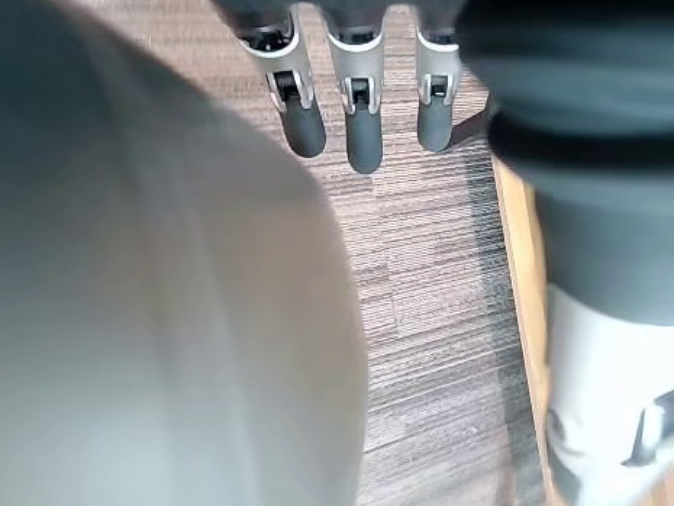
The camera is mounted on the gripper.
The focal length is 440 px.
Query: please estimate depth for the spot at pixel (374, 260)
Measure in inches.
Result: 21.5 inches
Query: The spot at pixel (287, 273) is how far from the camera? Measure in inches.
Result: 5.2 inches
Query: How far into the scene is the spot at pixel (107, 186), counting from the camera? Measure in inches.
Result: 3.9 inches
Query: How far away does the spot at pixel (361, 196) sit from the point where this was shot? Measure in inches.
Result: 21.3 inches
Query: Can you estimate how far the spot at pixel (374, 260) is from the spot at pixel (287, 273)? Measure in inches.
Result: 16.5 inches
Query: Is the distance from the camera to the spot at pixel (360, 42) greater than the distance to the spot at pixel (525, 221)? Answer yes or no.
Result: no
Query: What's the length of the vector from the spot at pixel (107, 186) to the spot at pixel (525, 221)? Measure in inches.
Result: 18.8 inches
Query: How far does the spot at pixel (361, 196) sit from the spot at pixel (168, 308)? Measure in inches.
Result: 17.9 inches
